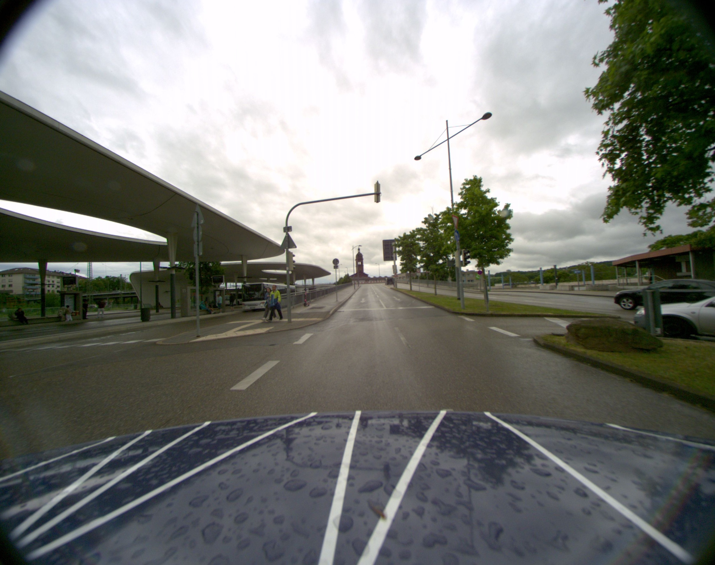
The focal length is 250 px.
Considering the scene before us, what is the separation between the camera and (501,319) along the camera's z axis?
10.9m

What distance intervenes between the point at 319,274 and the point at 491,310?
56085mm

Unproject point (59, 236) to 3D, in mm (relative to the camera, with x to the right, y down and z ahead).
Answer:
(-23692, -3888, 19905)

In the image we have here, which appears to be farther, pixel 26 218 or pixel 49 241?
pixel 49 241

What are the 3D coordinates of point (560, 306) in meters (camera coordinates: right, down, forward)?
(13.33, 1.41, 16.64)

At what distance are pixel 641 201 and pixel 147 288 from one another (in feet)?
226

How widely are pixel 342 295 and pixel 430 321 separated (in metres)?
19.5

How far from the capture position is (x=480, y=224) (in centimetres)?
1401

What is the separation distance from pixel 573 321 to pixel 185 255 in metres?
34.6

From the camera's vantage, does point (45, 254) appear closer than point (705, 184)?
No

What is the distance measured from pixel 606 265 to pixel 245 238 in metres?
95.8

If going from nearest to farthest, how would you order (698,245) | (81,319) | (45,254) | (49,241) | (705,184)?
1. (705,184)
2. (698,245)
3. (49,241)
4. (81,319)
5. (45,254)

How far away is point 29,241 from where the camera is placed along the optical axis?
773 inches

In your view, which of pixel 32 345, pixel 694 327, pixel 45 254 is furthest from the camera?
pixel 45 254

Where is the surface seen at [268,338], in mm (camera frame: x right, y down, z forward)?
(-3018, 1769, 8398)

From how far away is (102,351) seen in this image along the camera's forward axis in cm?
777

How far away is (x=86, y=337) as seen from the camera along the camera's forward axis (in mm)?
11850

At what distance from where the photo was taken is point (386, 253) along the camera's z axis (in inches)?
1726

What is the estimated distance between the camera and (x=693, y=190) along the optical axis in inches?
175

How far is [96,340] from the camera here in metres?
10.6

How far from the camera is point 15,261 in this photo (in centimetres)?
2753

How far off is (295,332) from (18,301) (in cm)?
2427
